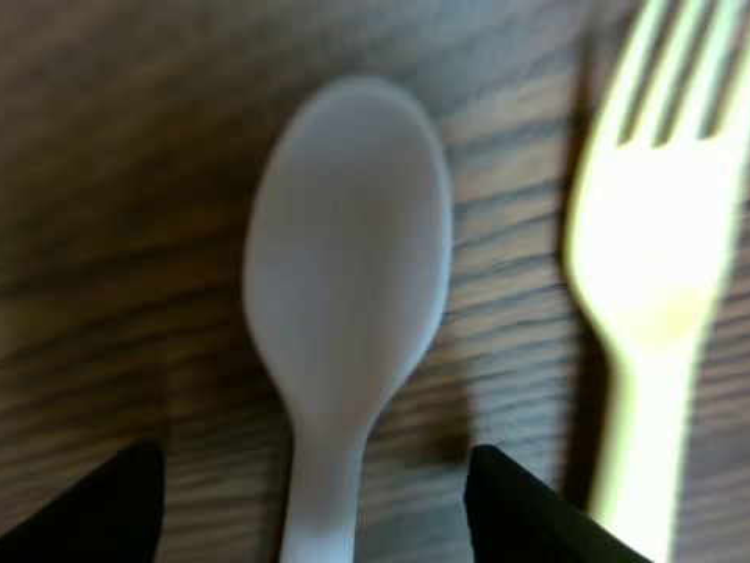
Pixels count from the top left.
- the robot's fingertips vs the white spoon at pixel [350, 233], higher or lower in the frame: lower
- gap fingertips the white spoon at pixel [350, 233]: 4 centimetres
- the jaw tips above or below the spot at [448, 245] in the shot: below
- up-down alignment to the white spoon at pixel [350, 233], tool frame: up: 4 centimetres
